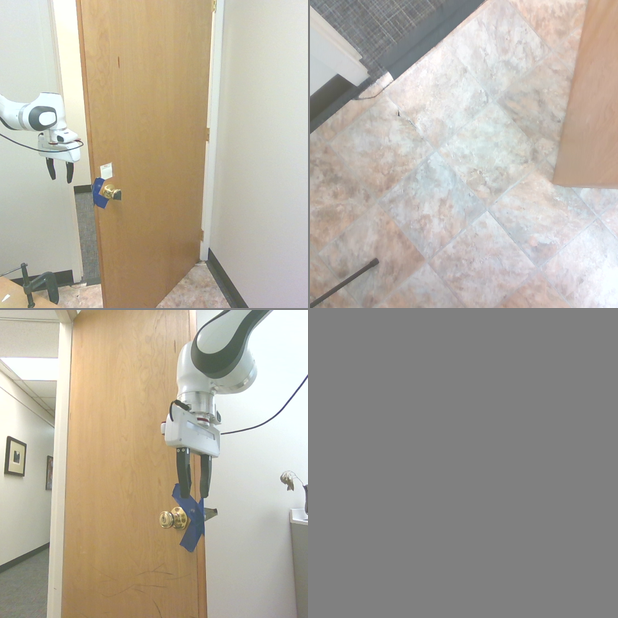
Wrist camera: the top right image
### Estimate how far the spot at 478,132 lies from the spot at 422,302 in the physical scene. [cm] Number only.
46.4

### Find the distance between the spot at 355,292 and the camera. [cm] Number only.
116.1

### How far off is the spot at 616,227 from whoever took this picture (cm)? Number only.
112.8

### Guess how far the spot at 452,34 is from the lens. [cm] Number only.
118.0

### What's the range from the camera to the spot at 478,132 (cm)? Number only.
116.5

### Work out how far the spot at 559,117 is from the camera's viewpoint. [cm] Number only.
115.7

